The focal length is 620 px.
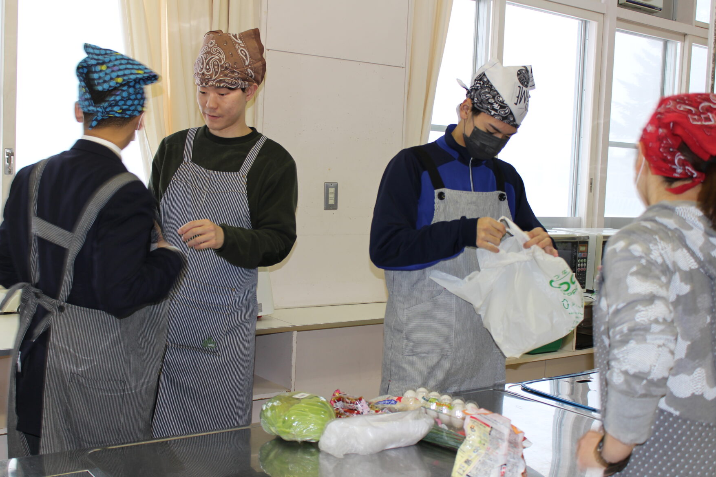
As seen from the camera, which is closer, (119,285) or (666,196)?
(666,196)

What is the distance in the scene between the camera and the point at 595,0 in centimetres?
410

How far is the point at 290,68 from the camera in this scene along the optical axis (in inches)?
112

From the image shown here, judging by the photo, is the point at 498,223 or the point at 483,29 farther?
the point at 483,29

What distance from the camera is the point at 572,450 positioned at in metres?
1.18

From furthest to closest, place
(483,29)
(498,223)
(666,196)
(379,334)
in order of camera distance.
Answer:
(483,29) > (379,334) > (498,223) > (666,196)

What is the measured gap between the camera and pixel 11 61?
97.1 inches

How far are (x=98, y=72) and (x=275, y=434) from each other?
0.83 m

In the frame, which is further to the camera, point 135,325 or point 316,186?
point 316,186

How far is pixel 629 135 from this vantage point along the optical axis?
4417 millimetres

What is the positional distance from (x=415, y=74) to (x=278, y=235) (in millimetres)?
1868

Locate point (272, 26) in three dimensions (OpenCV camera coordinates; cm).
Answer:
(-38, -95, 277)

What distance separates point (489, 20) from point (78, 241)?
317cm

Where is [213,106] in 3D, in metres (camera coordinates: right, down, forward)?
(-0.41, -0.37, 1.74)

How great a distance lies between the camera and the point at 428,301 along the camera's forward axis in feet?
5.56

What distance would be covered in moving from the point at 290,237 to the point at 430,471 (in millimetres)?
854

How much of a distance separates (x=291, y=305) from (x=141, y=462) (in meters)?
1.95

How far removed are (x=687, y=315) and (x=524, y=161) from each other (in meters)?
3.40

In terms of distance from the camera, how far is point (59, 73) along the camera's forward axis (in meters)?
2.60

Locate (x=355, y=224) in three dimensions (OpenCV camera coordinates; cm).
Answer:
(-1, -7, 310)

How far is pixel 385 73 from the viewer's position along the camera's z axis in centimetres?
308

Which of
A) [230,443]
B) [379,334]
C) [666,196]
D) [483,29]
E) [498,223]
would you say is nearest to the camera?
[666,196]

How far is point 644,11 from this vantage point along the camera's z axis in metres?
4.28
